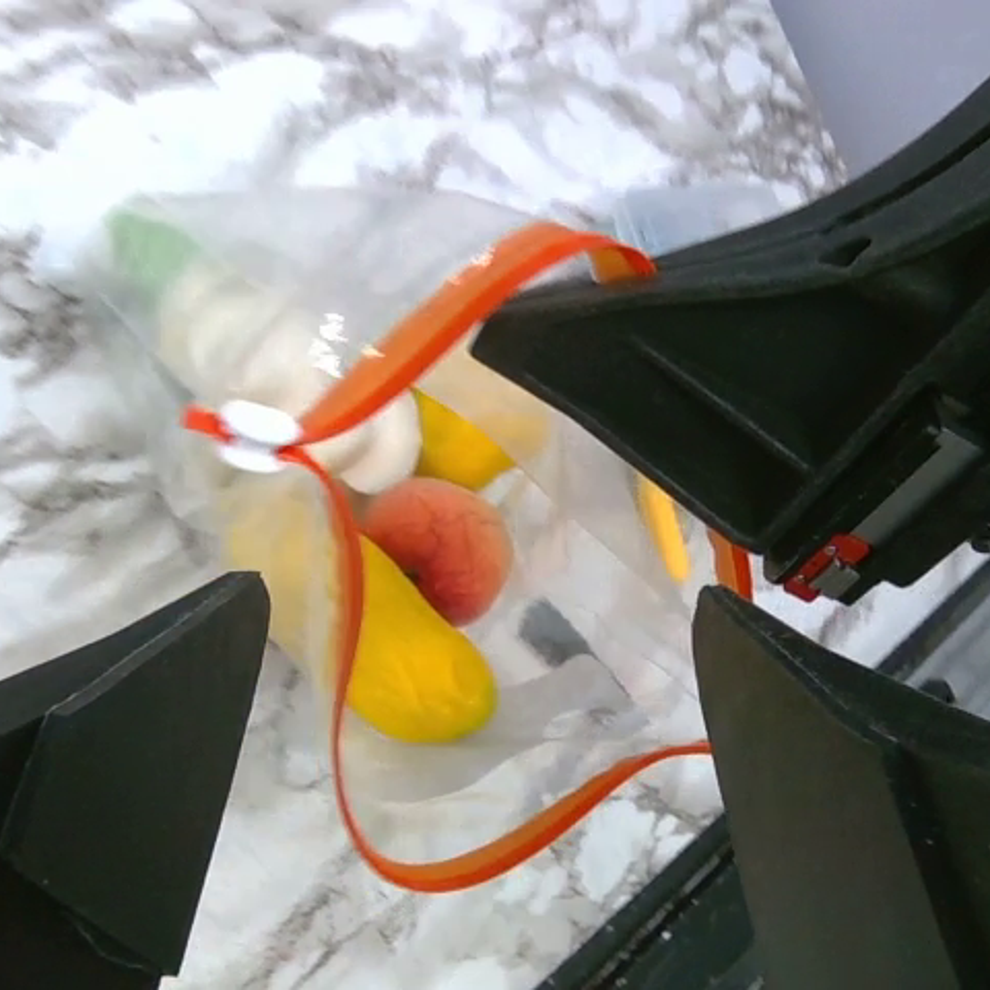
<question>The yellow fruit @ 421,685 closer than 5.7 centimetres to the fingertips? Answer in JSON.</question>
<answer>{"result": false}</answer>
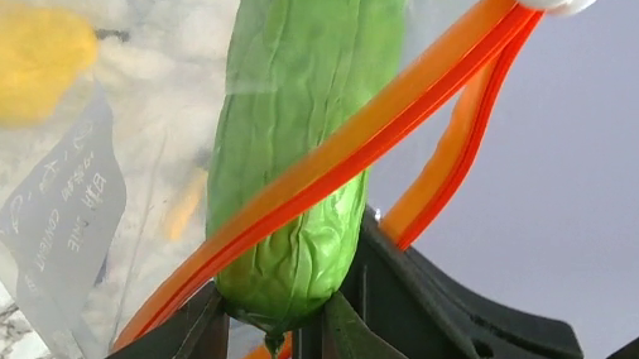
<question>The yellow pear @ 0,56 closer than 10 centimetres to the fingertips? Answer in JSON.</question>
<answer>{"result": false}</answer>
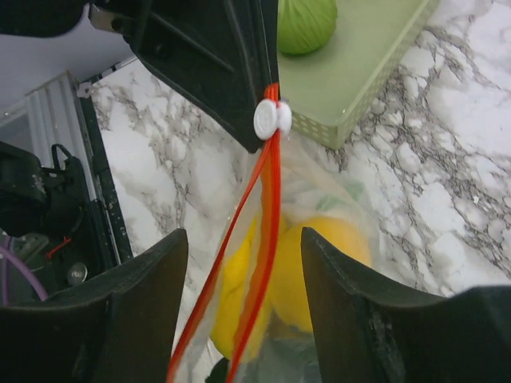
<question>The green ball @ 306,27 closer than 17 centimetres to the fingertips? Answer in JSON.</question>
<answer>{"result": false}</answer>
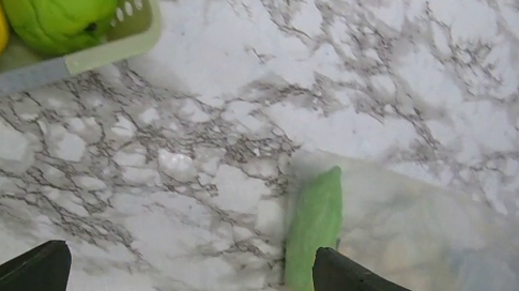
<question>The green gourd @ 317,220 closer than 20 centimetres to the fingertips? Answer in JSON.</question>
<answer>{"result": false}</answer>
